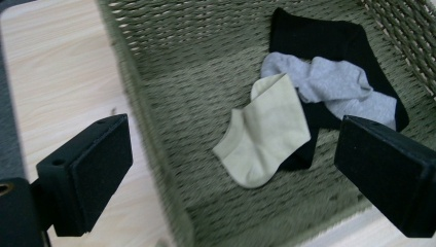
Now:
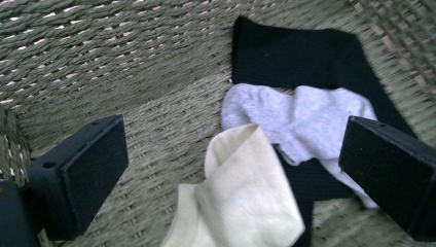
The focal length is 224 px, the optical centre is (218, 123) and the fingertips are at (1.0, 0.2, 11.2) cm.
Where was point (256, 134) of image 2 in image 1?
[284, 78]
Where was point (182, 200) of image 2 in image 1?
[234, 116]
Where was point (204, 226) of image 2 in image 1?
[247, 134]
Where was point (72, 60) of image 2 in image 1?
[175, 26]
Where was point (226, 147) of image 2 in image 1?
[264, 86]
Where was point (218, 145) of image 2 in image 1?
[259, 85]
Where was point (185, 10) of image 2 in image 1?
[245, 0]
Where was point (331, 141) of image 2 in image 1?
[333, 89]
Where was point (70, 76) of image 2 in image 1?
[169, 37]
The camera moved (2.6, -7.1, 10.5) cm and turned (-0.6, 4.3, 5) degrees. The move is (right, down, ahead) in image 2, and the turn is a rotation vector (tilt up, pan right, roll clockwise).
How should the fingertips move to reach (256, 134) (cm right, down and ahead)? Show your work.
Match in image 1: (284, 78)
Lens distortion: small
Without the rotation = (284, 78) rotated by (0.6, -4.3, -5) degrees = (262, 72)
Parallax in y = 72 - 134 = -62 px
Pixels from centre = 72 - 123 = -51 px
Depth = (focal length * move down - pixels from centre * move ahead) / parallax = (224 * (-7.1) - (-51) * 10.5) / (-62) = (-1590.4 - (-535.5)) / (-62) = -1054.9 / (-62) = 17.0 cm
Right of the camera = (x - centre x) * depth / focal length = (256 - 218) * 17.0 / 224 = 2.9 cm
Down from the camera = (y - centre y) * depth / focal length = (134 - 123) * 17.0 / 224 = 0.8 cm
Offset = (right, down, depth) - fingertips = (2.9, 0.8, 17.0) - (1.0, 0.2, 11.2) = (1.9, 0.6, 5.8) cm
Between the fingers? no
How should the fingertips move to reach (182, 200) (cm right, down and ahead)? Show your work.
Match in image 1: (234, 116)
Lens distortion: small
Without the rotation = (234, 116) rotated by (0.6, -4.3, -5) degrees = (216, 113)
Parallax in y = 113 - 200 = -87 px
Pixels from centre = 113 - 123 = -10 px
Depth = (focal length * move down - pixels from centre * move ahead) / parallax = (224 * (-7.1) - (-10) * 10.5) / (-87) = (-1590.4 - (-105)) / (-87) = -1485.4 / (-87) = 17.1 cm
Right of the camera = (x - centre x) * depth / focal length = (182 - 218) * 17.1 / 224 = -2.7 cm
Down from the camera = (y - centre y) * depth / focal length = (200 - 123) * 17.1 / 224 = 5.9 cm
Offset = (right, down, depth) - fingertips = (-2.7, 5.9, 17.1) - (1.0, 0.2, 11.2) = (-3.7, 5.7, 5.9) cm
Between the fingers? no
